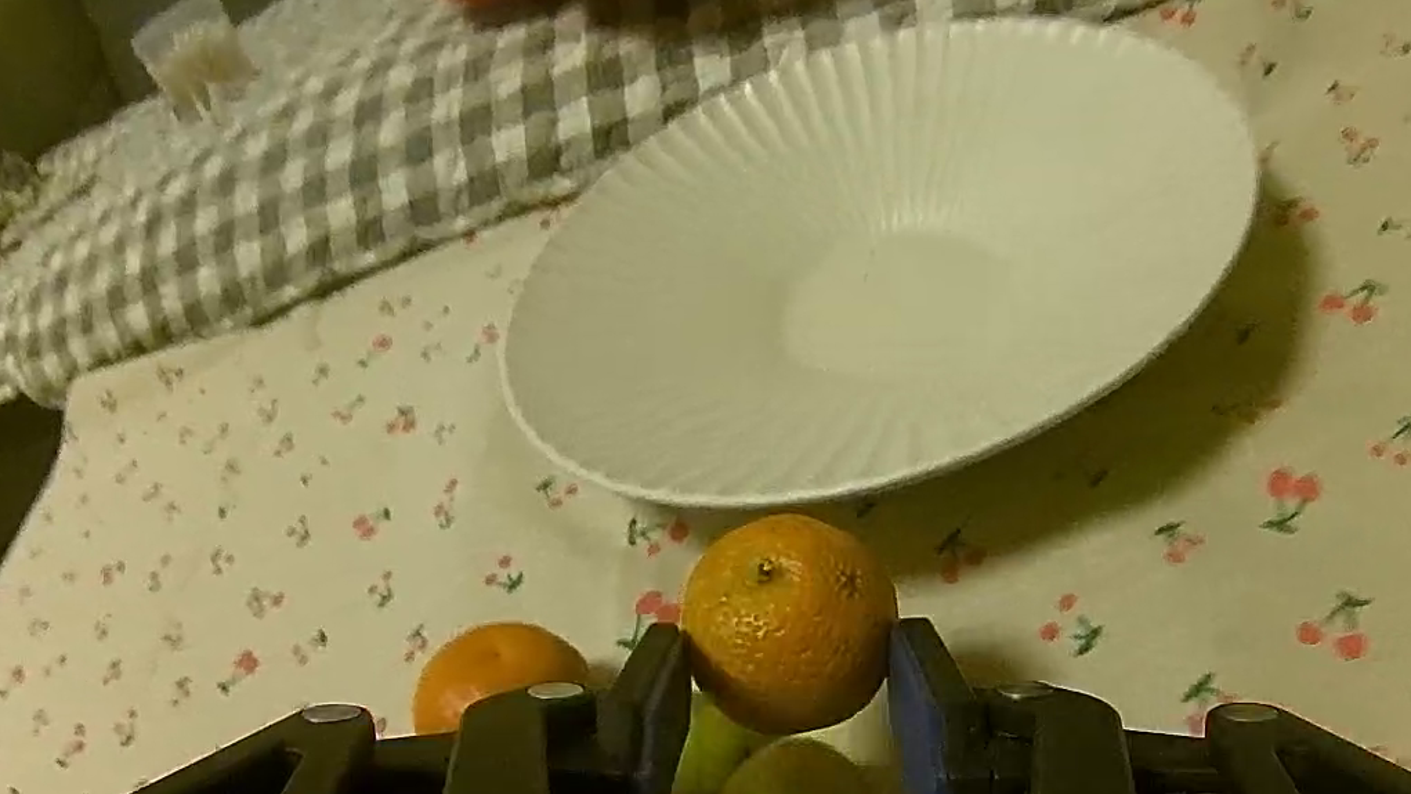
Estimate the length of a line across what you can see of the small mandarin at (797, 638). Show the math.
Real size ≈ 3.1 cm
Edge pixels: (757, 518), (827, 728)
Apparent size = √((827 − 757)² + (728 − 518)²) = 221 px
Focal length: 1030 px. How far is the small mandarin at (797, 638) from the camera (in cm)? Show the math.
Distance = focal length × real size / apparent size = 1030 × 3.1 / 221 = 14.4 cm
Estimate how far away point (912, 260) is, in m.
0.309
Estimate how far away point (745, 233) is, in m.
0.328
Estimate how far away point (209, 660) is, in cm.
29.5
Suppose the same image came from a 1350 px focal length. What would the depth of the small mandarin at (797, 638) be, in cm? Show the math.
Distance = focal length × real size / apparent size = 1350 × 3.1 / 221 = 18.9 cm
